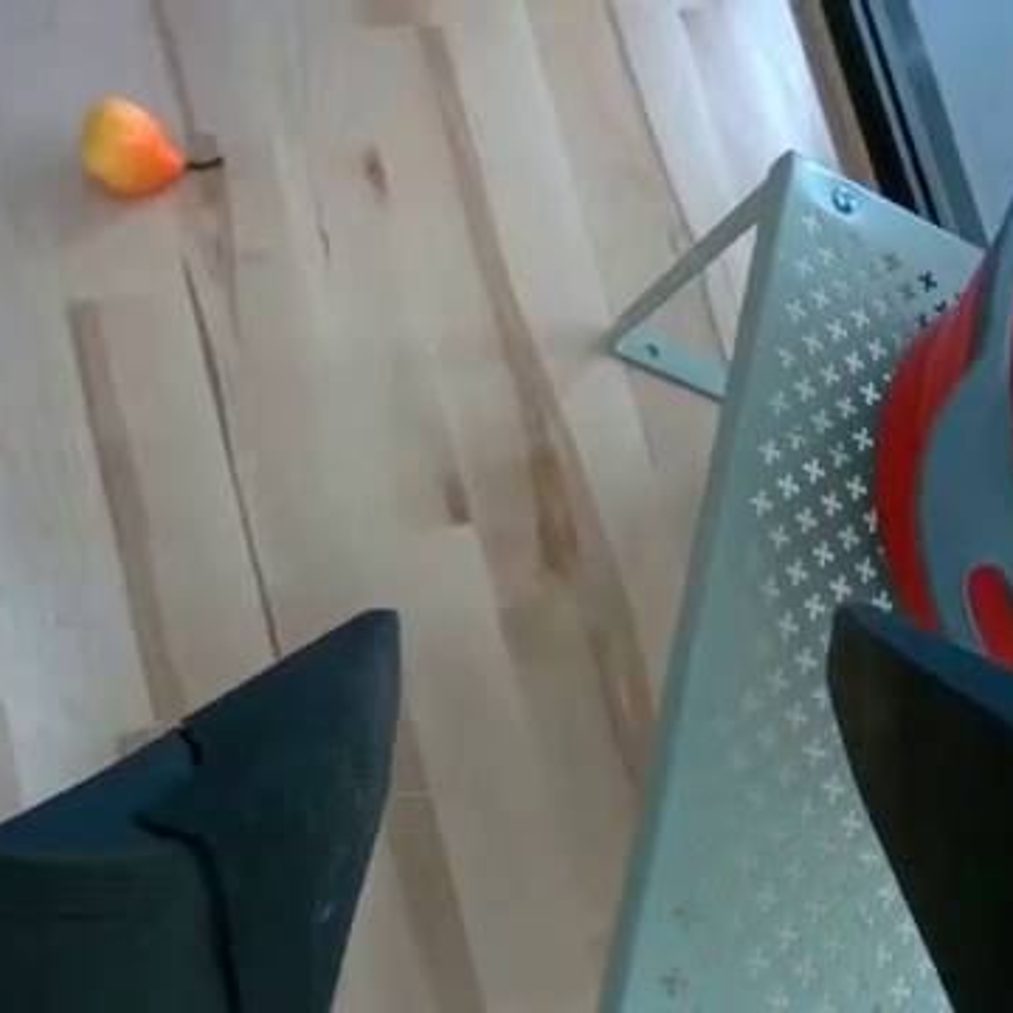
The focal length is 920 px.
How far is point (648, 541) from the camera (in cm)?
40.1
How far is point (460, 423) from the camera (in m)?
0.379
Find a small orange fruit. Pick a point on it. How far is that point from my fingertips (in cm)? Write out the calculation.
Where the fingertips would meet: pixel (640, 658), depth ≈ 10.9 cm
Small orange fruit: pixel (133, 158), depth ≈ 32.8 cm
Ahead = object depth - fingertip depth = 32.8 - 10.9 = 21.9 cm
Right of the fingertips ≈ -16.1 cm
Down from the fingertips ≈ -14.2 cm
Distance = sqrt(ahead^2 + right^2 + down^2) = sqrt(21.9^2 + (-16.1)^2 + (-14.2)^2) = 30.7 cm
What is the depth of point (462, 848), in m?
0.346
